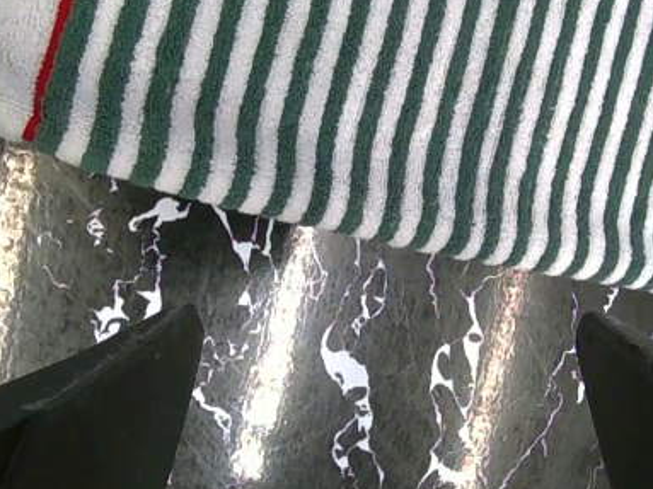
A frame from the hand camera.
Along the gripper's pointing direction, would the striped towel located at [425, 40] lie beyond a 10 centimeters advance?
Yes.
Right or left: which way to slide the gripper toward the striped towel?
Right.
